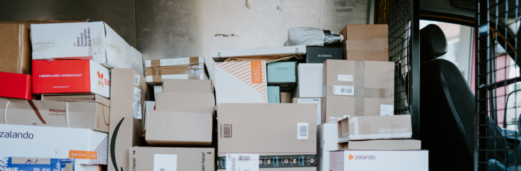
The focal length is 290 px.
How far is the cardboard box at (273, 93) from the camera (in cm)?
191.7
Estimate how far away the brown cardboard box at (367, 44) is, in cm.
190.0
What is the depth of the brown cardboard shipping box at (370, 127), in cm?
145.3
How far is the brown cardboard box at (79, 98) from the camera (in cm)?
158.1
